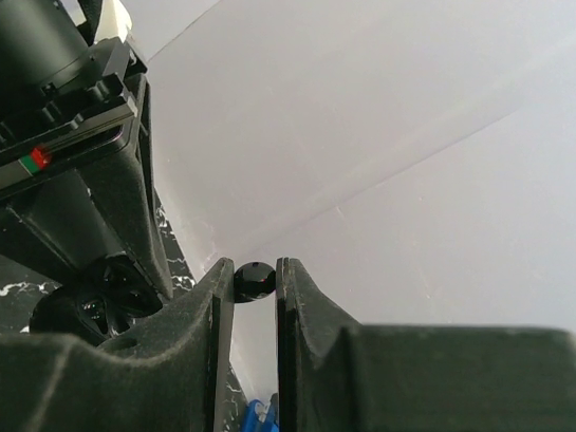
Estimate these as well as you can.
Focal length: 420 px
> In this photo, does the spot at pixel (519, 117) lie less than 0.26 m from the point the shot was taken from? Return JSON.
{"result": false}
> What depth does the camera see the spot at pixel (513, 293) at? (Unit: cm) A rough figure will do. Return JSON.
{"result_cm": 51}
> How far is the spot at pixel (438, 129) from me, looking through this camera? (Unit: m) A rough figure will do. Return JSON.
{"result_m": 0.57}
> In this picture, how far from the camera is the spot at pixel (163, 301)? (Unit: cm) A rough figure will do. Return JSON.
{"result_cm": 20}
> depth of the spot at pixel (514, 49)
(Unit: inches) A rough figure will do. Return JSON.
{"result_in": 22}
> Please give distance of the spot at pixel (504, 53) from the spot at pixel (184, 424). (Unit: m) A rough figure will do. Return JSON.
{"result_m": 0.62}
